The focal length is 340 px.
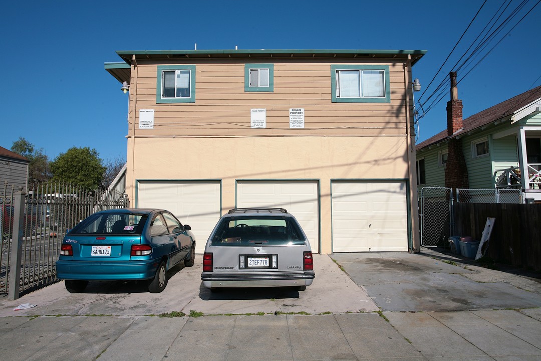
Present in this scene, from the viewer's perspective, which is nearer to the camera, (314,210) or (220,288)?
(220,288)

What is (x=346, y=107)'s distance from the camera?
10875 millimetres

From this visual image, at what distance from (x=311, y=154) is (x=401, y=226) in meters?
3.61

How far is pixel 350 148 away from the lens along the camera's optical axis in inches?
419

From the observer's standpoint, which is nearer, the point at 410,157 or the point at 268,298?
the point at 268,298

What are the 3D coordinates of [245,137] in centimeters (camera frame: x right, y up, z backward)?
(-79, 136, -1067)

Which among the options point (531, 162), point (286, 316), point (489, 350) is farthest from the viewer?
point (531, 162)

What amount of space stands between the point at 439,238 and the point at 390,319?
8.31 metres

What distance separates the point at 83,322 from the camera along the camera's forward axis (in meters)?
4.75

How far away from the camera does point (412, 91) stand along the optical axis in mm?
10984

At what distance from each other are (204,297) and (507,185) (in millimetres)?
13647

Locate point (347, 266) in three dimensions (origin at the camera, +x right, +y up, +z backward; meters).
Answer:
(1.91, -2.13, -8.30)

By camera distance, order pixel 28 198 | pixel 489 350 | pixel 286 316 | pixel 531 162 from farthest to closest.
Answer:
pixel 531 162
pixel 28 198
pixel 286 316
pixel 489 350

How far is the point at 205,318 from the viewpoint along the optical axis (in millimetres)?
4840

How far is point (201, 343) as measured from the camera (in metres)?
4.04

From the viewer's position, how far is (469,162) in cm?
1620

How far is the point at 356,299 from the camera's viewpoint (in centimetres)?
569

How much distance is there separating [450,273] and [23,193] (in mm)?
8669

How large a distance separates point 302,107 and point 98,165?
69.1 feet

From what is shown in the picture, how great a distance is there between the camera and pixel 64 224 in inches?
262

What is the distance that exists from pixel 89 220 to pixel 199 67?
21.9 ft

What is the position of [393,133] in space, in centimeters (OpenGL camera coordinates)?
(396, 150, -1077)
